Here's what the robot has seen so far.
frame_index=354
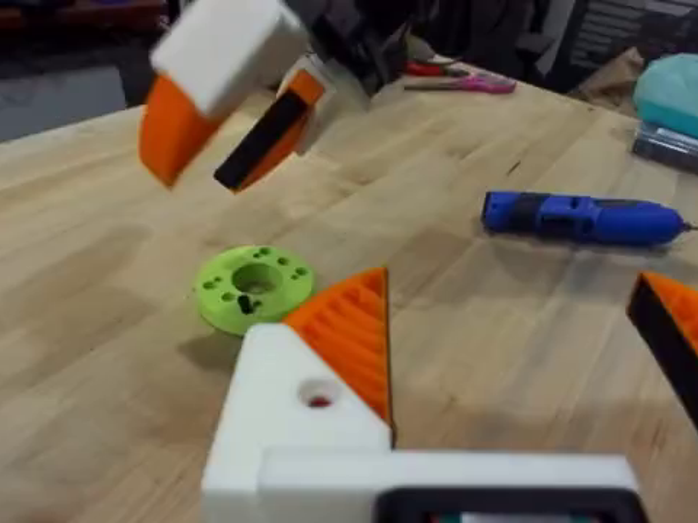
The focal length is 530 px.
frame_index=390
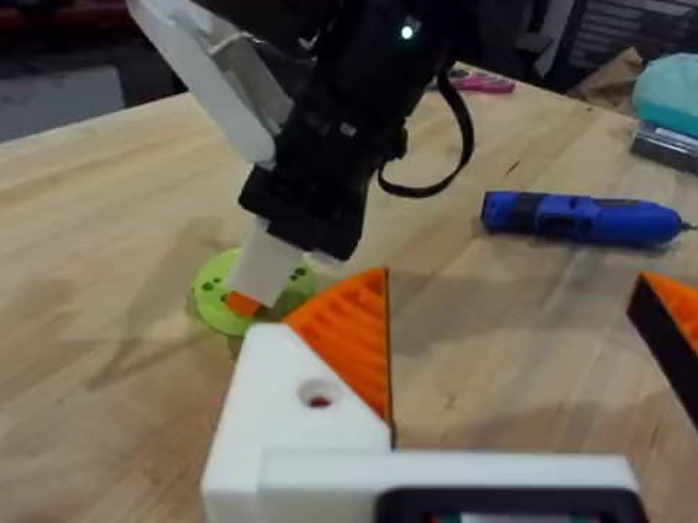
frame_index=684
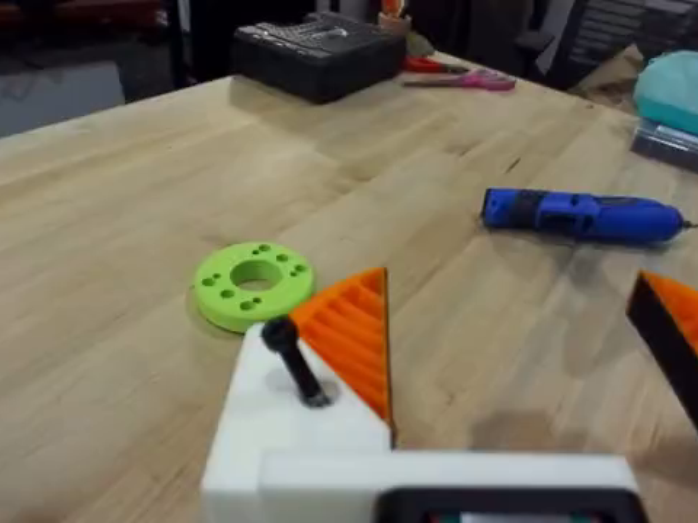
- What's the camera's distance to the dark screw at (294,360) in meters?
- The dark screw at (294,360) sits 0.127 meters from the camera.
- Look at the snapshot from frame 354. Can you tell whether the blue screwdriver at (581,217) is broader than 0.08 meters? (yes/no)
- no
